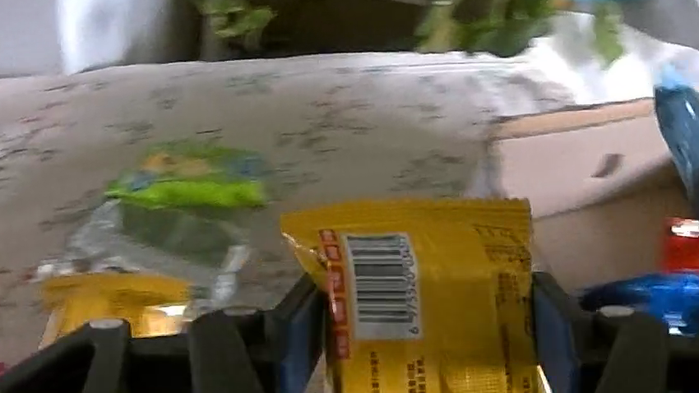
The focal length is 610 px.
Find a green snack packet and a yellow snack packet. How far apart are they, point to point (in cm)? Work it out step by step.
Green snack packet: pixel (180, 174), depth ≈ 28.5 cm
Yellow snack packet: pixel (427, 282), depth ≈ 12.5 cm
Offset in the image plane ≈ 12.3 cm
Depth offset = 28.5 - 12.5 = 16.0 cm
Distance = sqrt(offset in the image plane^2 + depth offset^2) = sqrt(12.3^2 + 16.0^2) = 20.2 cm
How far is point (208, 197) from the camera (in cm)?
27.8
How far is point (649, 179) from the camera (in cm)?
38.0
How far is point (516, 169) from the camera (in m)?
0.301
